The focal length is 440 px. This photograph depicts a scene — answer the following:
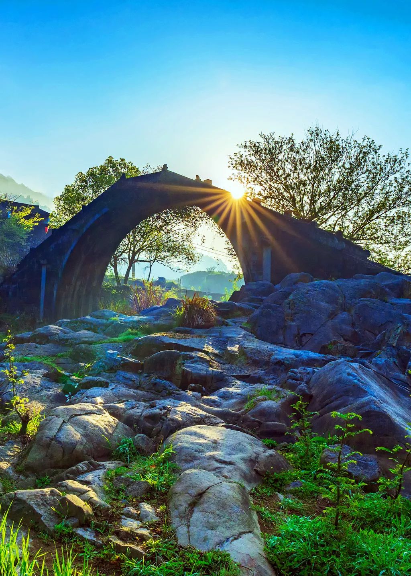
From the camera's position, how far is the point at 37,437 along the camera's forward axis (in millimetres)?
4480

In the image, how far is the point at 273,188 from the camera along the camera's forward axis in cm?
2756

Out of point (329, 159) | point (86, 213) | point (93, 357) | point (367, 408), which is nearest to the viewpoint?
point (367, 408)

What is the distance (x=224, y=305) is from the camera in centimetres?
1409

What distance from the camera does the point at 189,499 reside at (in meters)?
3.48

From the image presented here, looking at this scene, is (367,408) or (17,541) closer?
(17,541)

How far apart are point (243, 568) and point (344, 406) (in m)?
3.19

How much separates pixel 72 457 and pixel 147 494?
100 cm

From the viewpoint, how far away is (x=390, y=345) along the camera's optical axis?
344 inches

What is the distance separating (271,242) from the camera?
59.8 ft

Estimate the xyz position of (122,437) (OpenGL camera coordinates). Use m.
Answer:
(-0.92, -1.65, -4.87)

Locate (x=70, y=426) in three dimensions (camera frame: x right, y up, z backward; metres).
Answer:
(-1.42, -1.45, -4.62)

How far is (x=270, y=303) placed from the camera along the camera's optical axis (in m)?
12.8

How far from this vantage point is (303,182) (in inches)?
1045

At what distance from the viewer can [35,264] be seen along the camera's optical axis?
2000cm

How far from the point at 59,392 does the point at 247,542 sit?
4.25 m

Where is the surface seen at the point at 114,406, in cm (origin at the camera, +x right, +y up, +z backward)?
(-116, -150, -561)

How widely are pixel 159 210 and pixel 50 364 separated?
1278cm

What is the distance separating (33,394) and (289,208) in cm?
2315

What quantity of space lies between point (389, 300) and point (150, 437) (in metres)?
10.4

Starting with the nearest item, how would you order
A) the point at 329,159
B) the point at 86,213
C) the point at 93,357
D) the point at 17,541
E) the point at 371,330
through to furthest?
the point at 17,541 → the point at 93,357 → the point at 371,330 → the point at 86,213 → the point at 329,159

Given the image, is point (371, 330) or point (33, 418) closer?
point (33, 418)

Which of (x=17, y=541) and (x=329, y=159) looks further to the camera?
(x=329, y=159)
